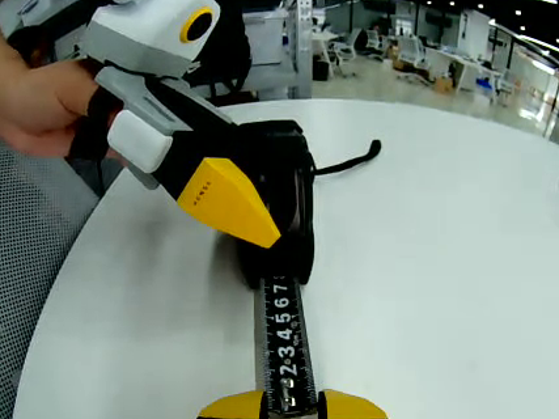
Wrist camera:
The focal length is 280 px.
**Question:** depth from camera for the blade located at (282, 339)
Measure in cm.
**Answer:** approx. 11.6 cm

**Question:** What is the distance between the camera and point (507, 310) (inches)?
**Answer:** approx. 5.5 in

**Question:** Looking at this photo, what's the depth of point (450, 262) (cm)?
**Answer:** approx. 17.8 cm

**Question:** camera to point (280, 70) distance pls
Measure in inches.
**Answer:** approx. 40.7 in

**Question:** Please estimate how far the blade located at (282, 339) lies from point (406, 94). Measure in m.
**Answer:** approx. 3.750 m

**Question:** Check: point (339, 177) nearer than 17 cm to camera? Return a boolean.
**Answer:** false

